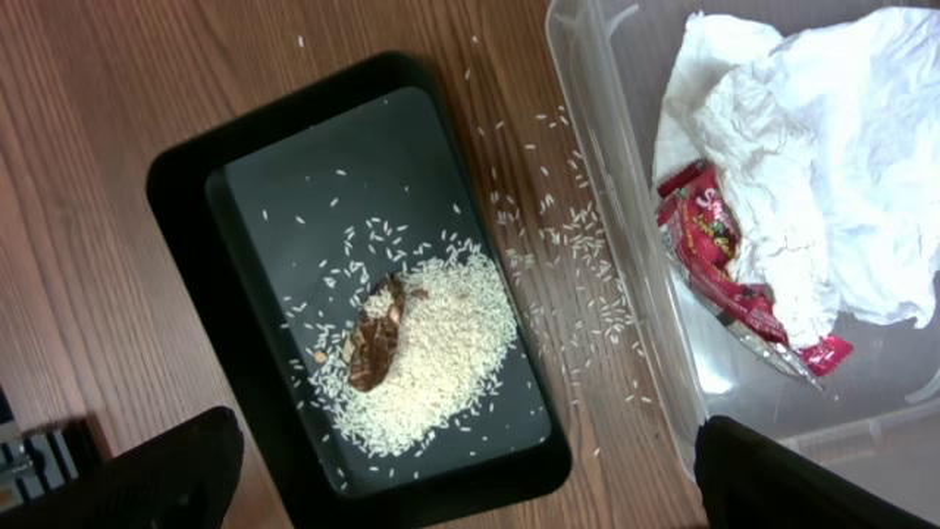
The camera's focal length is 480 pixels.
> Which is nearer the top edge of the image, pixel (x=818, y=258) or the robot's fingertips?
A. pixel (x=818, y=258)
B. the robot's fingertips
A
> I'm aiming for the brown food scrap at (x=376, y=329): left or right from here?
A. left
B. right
A
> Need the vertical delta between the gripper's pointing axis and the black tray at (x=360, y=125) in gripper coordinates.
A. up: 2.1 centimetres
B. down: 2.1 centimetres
A
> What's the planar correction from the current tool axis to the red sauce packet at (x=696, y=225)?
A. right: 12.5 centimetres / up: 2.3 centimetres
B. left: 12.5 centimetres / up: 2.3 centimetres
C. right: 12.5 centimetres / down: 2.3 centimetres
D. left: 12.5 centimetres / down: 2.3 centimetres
C
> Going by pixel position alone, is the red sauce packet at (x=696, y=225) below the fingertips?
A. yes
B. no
B
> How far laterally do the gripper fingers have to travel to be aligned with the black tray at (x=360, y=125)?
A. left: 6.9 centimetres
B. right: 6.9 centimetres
A
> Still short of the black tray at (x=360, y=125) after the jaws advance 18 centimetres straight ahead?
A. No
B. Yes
B
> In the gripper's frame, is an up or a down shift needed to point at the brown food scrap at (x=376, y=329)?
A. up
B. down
B
